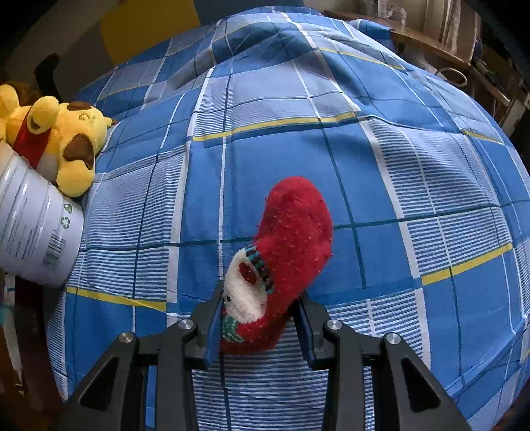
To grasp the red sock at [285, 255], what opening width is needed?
3.8 cm
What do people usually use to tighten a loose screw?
A screwdriver.
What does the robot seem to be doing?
It seems to be reaching for or picking up a red, fuzzy item with its gripper.
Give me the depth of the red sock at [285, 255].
9.3 cm
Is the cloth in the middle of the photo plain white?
No, it's a blue plaid.
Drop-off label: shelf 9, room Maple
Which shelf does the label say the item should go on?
The label says it should go on shelf 9.
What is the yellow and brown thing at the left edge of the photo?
It looks like a soft plush toy.
